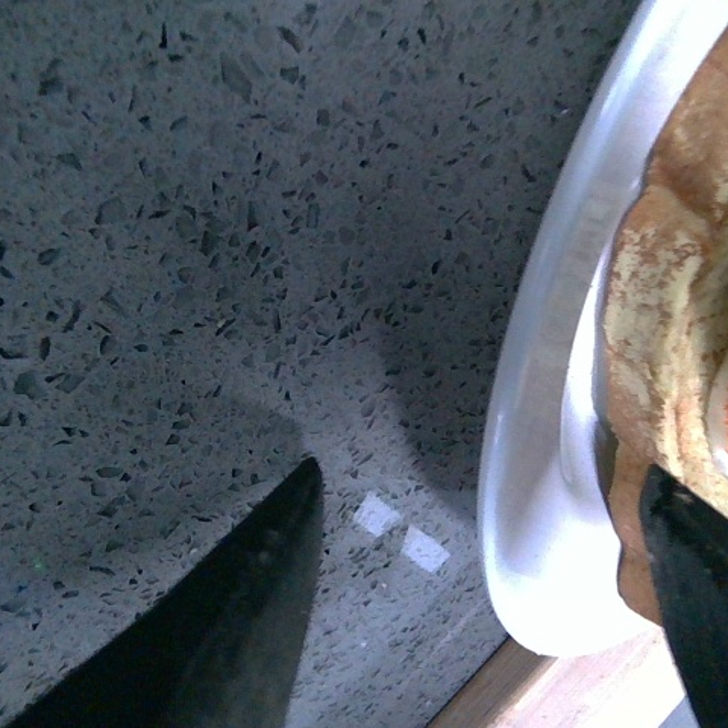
Q: Is the gripper lined up with the plate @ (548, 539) to within 1.4 centimetres? Reply YES or NO.
A: NO
